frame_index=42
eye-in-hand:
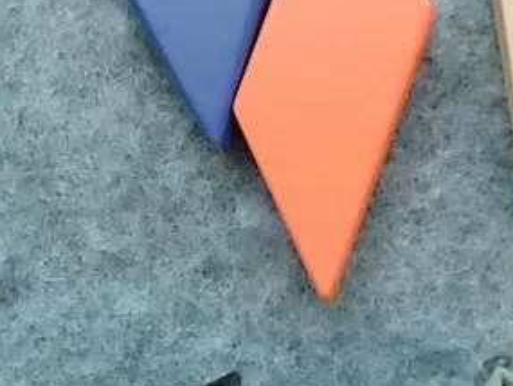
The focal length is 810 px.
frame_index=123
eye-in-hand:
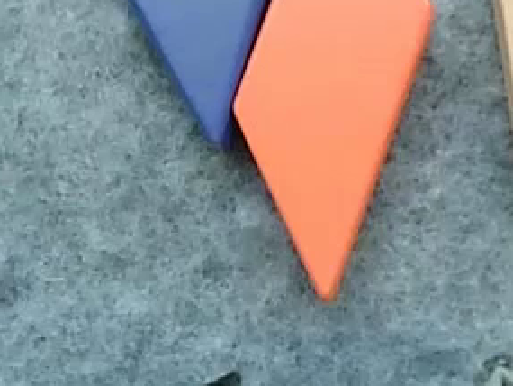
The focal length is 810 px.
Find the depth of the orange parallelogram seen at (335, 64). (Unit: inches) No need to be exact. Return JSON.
{"estimate_in": 5}

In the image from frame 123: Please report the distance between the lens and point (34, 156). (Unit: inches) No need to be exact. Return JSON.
{"estimate_in": 6}

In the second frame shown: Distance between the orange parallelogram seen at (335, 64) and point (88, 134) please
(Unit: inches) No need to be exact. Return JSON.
{"estimate_in": 2}

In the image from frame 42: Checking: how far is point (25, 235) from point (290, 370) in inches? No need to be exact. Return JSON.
{"estimate_in": 2}

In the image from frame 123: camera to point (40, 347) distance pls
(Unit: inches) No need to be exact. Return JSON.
{"estimate_in": 5}

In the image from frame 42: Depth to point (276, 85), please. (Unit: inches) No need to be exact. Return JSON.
{"estimate_in": 5}

